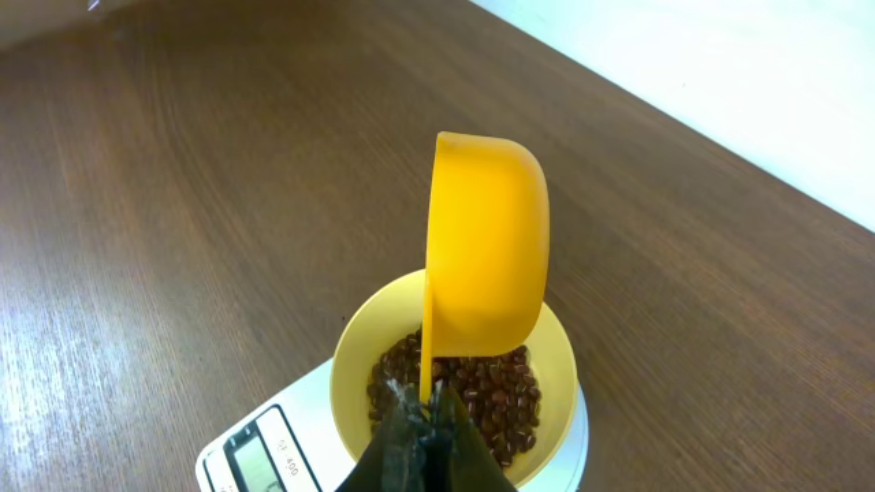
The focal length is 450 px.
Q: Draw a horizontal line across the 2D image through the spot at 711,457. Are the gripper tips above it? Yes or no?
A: Yes.
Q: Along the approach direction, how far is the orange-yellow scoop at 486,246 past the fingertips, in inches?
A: About 0.8 inches.
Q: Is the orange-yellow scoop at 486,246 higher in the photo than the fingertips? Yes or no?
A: Yes.
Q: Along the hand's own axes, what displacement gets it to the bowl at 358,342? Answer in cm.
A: Move 4.1 centimetres left, 7.6 centimetres down and 12.4 centimetres forward.
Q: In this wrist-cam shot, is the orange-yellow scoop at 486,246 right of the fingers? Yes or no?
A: yes
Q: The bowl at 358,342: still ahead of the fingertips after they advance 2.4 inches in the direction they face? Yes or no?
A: yes
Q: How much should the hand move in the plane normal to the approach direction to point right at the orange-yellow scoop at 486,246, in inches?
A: You'd move 0.5 inches right and 1.1 inches up.
